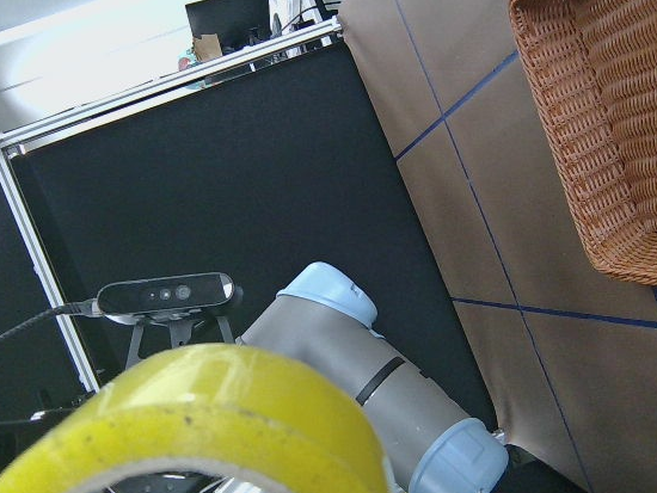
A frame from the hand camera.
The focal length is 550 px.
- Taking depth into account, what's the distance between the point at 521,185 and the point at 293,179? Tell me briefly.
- Approximately 0.68 meters.
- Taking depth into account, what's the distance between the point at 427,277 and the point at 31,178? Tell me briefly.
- Approximately 1.02 meters.
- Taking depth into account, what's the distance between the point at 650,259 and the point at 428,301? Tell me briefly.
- Approximately 0.86 meters.
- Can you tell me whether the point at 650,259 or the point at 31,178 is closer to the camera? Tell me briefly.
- Should be the point at 650,259.
